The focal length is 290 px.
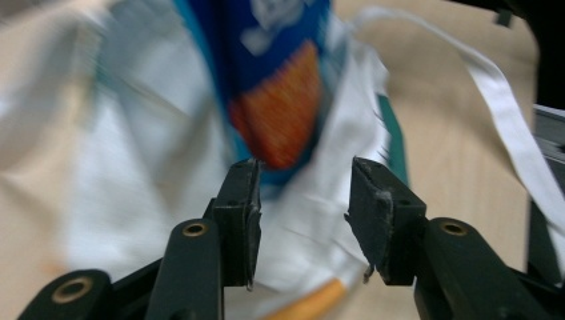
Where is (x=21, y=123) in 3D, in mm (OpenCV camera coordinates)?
(-239, -34, 263)

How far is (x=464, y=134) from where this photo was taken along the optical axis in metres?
0.268

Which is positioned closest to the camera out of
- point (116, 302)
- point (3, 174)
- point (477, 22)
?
point (116, 302)

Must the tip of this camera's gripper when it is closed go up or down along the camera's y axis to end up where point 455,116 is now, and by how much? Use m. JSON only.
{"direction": "up", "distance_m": 0.050}

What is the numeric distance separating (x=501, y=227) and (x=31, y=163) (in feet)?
1.224

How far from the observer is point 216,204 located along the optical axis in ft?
0.241

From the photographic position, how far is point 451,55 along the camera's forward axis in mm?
347

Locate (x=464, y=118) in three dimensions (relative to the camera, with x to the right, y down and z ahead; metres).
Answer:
(0.177, -0.041, 0.280)

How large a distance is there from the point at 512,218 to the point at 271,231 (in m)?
0.181

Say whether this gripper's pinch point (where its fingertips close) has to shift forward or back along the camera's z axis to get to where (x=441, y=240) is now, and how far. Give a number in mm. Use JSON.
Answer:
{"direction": "back", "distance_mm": 50}

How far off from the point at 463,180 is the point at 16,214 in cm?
34.4

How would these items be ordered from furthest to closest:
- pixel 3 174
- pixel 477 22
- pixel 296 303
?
pixel 477 22 → pixel 3 174 → pixel 296 303

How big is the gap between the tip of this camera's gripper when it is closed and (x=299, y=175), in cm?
10.7

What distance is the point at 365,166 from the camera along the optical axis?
0.310ft

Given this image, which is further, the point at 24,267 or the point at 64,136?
the point at 64,136

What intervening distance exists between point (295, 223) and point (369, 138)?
9.6cm

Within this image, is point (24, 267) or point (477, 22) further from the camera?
point (477, 22)

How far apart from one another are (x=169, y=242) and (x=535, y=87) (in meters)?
0.404

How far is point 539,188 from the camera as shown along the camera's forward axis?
229mm

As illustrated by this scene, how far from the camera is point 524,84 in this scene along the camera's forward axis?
0.317m

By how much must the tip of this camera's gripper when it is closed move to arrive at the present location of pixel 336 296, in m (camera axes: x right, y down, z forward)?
(0.024, 0.077, 0.065)

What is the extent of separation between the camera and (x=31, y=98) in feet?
0.926

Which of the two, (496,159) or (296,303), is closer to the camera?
(296,303)

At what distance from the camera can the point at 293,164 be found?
0.217 meters

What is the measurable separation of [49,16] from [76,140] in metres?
0.251

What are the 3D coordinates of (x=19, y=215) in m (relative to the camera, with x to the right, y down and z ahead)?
(-0.192, 0.040, 0.210)

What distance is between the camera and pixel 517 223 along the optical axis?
0.213 m
